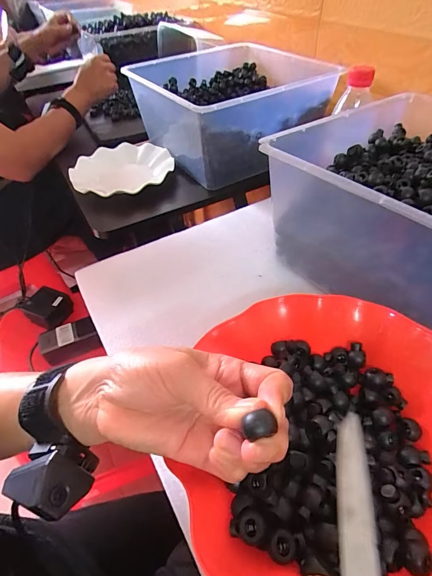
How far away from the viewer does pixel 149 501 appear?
0.48 m

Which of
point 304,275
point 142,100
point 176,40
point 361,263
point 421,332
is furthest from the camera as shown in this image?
point 176,40

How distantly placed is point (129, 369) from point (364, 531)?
0.469 feet

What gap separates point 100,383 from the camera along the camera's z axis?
21.9 cm

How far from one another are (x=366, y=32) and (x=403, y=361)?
0.56m

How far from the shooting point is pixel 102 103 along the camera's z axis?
2.652 feet

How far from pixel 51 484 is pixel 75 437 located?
0.03 metres

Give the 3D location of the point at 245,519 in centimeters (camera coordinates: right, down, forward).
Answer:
(1.8, 14.2, 20.9)

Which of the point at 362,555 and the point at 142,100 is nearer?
the point at 362,555

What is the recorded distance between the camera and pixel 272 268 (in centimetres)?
43.5

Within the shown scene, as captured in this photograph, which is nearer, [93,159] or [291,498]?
[291,498]

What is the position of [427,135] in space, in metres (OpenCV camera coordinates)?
(0.303, -0.218, 0.487)

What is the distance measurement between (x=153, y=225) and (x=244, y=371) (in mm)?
405

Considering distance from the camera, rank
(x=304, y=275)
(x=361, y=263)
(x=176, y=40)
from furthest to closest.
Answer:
(x=176, y=40) → (x=304, y=275) → (x=361, y=263)

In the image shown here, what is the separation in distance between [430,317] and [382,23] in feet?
1.61

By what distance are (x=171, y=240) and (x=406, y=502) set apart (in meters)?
0.39

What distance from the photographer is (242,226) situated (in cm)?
50.0

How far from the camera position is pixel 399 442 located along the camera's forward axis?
0.27 m

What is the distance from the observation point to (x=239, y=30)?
2.893ft

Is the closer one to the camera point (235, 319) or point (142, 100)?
point (235, 319)

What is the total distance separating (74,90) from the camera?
0.74m

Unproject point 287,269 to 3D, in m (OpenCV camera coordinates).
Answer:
(0.090, -0.023, 0.429)

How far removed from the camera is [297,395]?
0.894 feet
